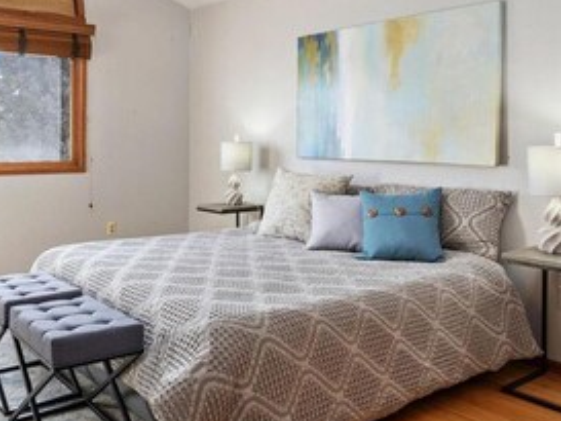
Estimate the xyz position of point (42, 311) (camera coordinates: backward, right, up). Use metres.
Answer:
(-2.51, -0.96, -0.40)

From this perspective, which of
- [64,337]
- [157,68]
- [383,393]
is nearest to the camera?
[64,337]

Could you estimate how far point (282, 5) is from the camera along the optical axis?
4.71m

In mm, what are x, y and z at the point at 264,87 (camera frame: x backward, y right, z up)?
(-4924, -141, 957)

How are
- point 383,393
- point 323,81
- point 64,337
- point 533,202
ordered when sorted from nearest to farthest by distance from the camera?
1. point 64,337
2. point 383,393
3. point 533,202
4. point 323,81

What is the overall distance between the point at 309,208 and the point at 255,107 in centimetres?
131

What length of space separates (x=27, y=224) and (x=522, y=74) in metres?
3.48

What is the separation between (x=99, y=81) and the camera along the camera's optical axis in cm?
497

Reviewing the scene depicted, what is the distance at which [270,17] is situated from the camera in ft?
15.8

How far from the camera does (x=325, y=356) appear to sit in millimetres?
2469

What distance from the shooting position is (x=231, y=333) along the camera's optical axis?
2.24m

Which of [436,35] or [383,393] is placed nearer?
[383,393]

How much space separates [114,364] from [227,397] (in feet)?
2.67

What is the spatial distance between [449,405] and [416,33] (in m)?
2.08

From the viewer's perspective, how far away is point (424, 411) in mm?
2946

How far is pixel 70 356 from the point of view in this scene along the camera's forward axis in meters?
2.18

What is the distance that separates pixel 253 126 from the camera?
5047 mm

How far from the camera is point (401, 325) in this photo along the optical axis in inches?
109

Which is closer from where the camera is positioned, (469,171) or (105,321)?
(105,321)

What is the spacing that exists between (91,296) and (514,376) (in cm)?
211

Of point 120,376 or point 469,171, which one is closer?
point 120,376

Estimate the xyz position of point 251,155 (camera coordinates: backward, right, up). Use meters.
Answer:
(-4.89, -0.24, 0.43)

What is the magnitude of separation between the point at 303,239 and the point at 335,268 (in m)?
0.80
